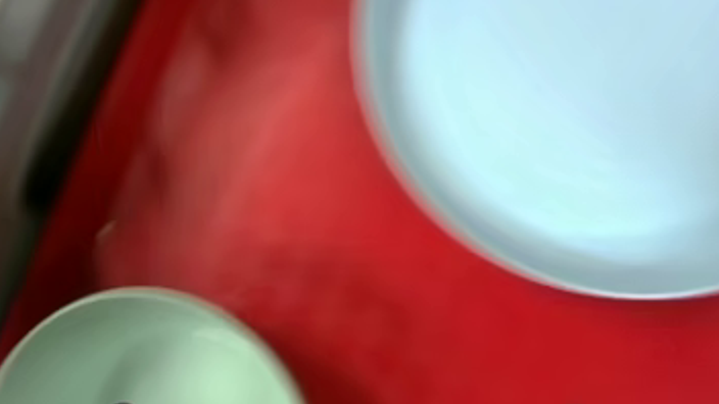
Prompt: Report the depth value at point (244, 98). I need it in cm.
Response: 26.5 cm.

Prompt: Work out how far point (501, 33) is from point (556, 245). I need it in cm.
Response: 8.1 cm.

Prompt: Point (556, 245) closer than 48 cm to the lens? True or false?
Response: True.

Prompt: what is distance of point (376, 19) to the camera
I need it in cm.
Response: 24.1 cm.

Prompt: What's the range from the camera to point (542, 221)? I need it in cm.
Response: 24.0 cm.

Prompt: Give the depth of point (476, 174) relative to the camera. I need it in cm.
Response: 24.5 cm.

